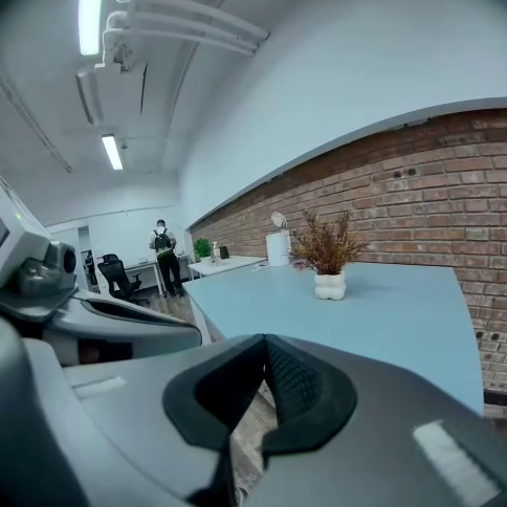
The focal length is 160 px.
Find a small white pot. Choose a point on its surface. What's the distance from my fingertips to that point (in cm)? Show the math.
Where the fingertips would meet: at (254, 334), depth ≈ 10.7 cm
Small white pot: at (329, 287), depth ≈ 43.5 cm
Ahead = object depth − fingertip depth = 43.5 − 10.7 = 32.8 cm
Right of the fingertips ≈ 19.6 cm
Down from the fingertips ≈ 2.8 cm
Distance = √(ahead² + right² + down²) = √(32.8² + 19.6² + 2.8²) = 38.3 cm
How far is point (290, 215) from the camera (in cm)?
113.7
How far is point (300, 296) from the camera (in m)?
0.503
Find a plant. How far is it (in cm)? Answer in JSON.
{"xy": [327, 245], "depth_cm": 40.2}
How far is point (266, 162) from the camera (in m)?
1.046
